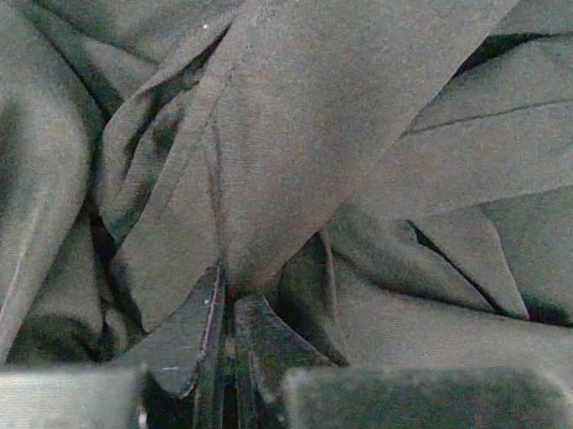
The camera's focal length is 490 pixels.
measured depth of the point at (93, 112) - 124 millimeters
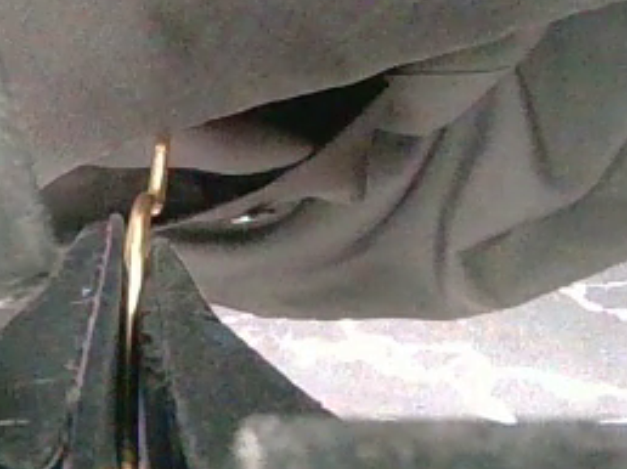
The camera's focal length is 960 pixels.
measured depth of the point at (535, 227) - 356 millimeters
